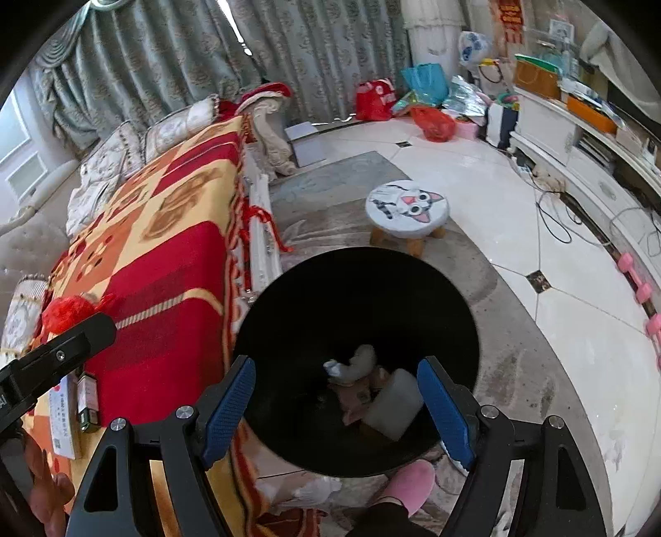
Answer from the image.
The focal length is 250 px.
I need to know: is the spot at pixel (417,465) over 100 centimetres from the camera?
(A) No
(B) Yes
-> (A) No
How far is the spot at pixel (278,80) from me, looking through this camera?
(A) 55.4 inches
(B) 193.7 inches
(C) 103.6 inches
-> (A) 55.4 inches
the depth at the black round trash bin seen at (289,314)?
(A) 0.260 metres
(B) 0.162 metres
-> (A) 0.260 metres
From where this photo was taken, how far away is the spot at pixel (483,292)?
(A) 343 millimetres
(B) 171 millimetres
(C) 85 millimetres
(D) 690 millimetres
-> (D) 690 millimetres
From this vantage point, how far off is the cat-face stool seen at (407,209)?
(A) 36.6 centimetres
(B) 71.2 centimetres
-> (B) 71.2 centimetres
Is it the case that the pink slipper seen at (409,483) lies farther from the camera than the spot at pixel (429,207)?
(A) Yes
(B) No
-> (B) No
